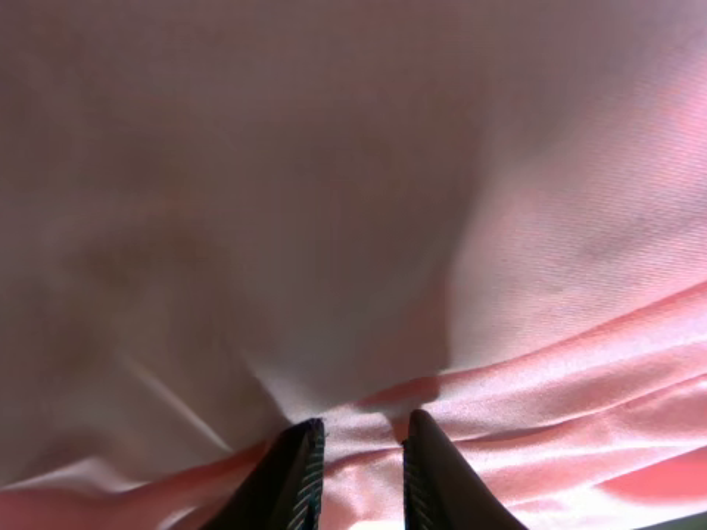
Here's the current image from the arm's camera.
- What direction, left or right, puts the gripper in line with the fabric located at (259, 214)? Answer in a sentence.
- In the photo, the fabric located at (259, 214) is found to the left of the gripper.
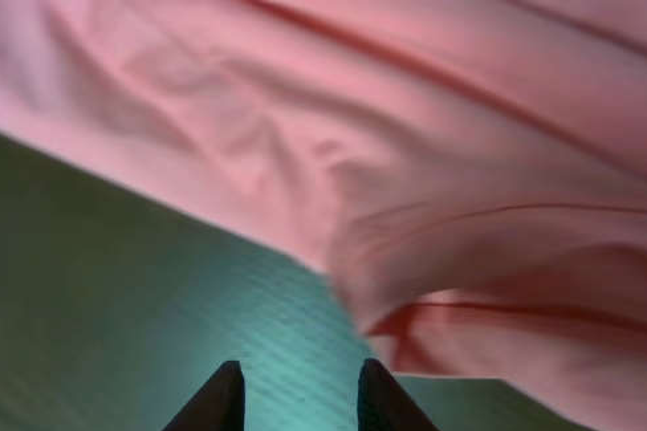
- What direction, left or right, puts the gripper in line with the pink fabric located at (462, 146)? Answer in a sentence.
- In the photo, the pink fabric located at (462, 146) is found to the right of the gripper.
